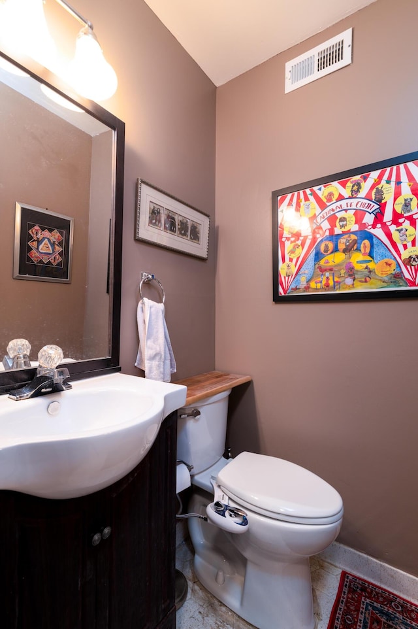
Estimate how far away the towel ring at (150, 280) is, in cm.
122.8
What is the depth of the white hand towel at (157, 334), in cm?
118.2
